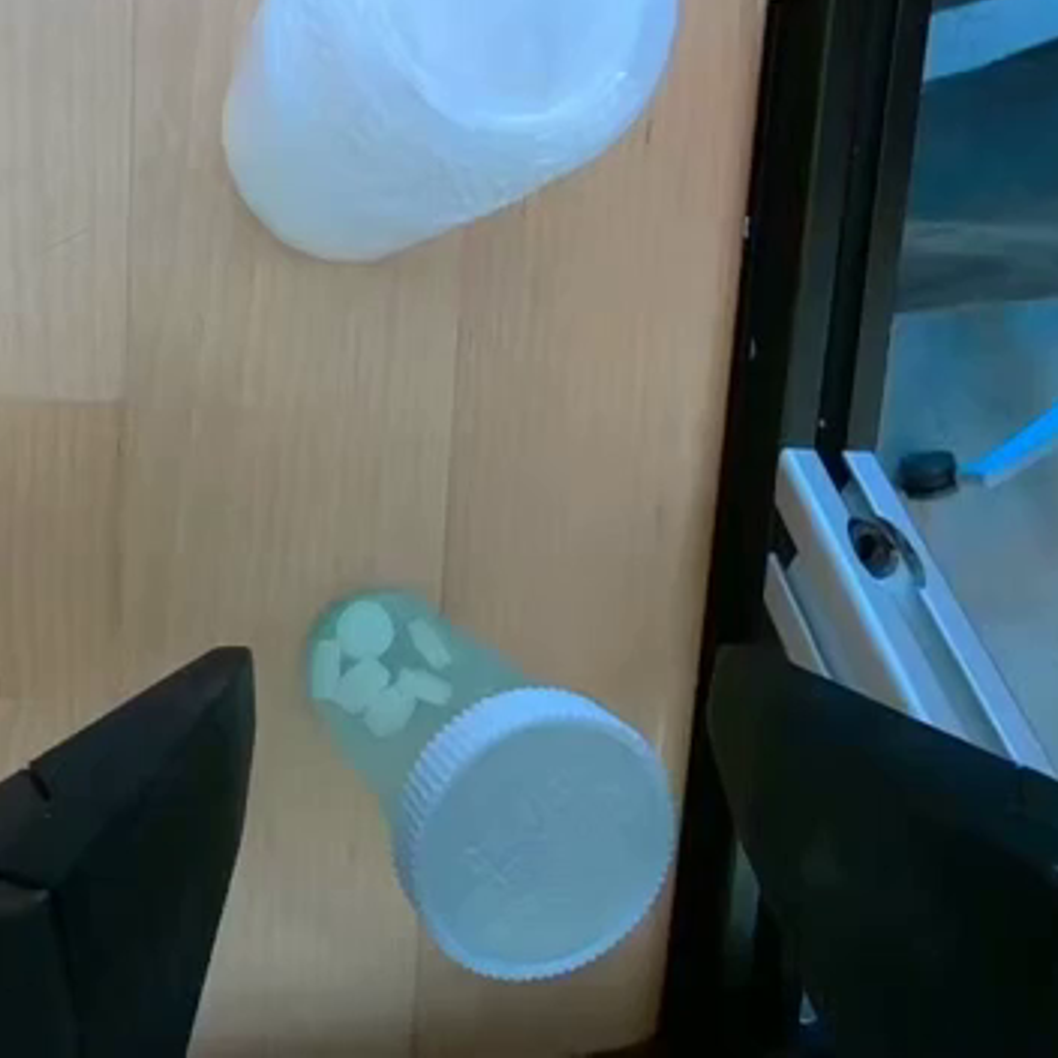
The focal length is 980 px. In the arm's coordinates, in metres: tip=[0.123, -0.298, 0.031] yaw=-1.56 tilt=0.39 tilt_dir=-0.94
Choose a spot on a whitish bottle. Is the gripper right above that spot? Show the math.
Whitish bottle: pixel (440, 97)
Going straight down, the gripper lands at: (477, 695)
Gap right in the image ≈ -0.013 m
Gap up in the image ≈ 0.056 m
Image right, in the arm's axes = (cos(yaw), sin(yaw)) = (cos(-1.56), sin(-1.56)) = (0.011, -1.000)
Image up, in the arm's axes = (-sin(yaw), cos(yaw)) = (1.000, 0.011)
Move = gap right × image right + gap up × image up = -0.013 × (0.011, -1.000) + 0.056 × (1.000, 0.011) = (0.056, 0.014) m
Goal = tip + move = (0.123, -0.298) + (0.056, 0.014) = (0.179, -0.284) m
Distance to move = √(0.056² + 0.014²) = 0.058 m
Lined up (within 0.02 m)? 0.058 ≥ 0.02, so no
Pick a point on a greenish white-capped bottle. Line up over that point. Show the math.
Greenish white-capped bottle: pixel (467, 773)
Going straight down, the gripper lands at: (477, 695)
Gap right in the image ≈ -0.010 m
Gap up in the image ≈ -0.001 m
Image right, in the arm's axes = (cos(yaw), sin(yaw)) = (cos(-1.56), sin(-1.56)) = (0.011, -1.000)
Image up, in the arm's axes = (-sin(yaw), cos(yaw)) = (1.000, 0.011)
Move = gap right × image right + gap up × image up = -0.010 × (0.011, -1.000) + (-0.001) × (1.000, 0.011) = (-0.001, 0.010) m
Goal = tip + move = (0.123, -0.298) + (-0.001, 0.010) = (0.122, -0.288) m
Distance to move = √((-0.001)² + 0.010²) = 0.010 m
Already lined up (within 0.02 m)? 0.010 < 0.02, so yes
